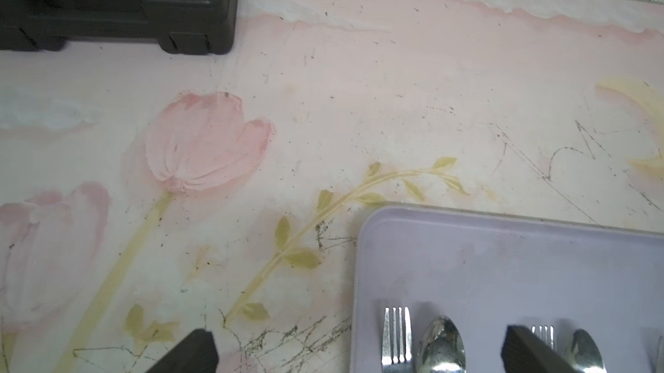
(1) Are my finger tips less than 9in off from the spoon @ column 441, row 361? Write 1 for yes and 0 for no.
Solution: 1
